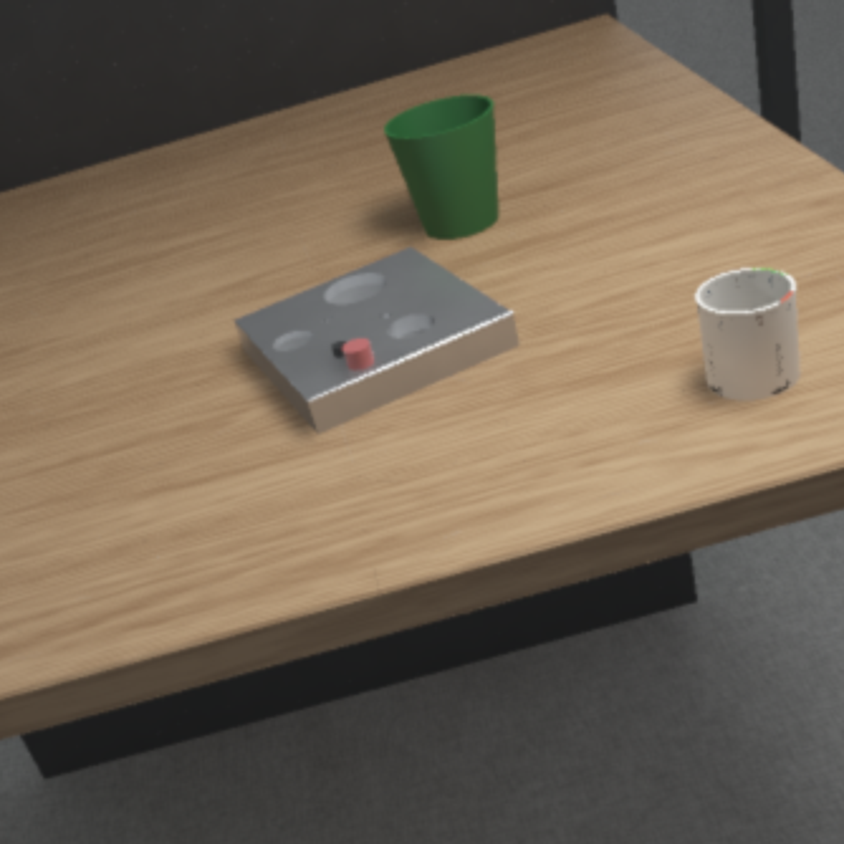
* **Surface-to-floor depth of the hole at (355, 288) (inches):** 0.3
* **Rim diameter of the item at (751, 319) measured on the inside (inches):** 1.9
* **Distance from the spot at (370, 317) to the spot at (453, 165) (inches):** 6.8
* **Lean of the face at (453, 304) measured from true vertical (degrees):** 90
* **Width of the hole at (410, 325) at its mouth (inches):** 1.3
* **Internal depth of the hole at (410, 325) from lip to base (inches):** 0.5
